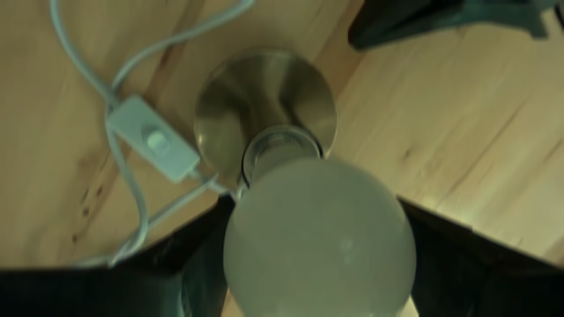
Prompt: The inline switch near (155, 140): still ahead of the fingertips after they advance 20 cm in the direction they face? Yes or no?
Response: no

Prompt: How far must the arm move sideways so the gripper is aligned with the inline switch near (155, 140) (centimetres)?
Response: left 9.3 cm

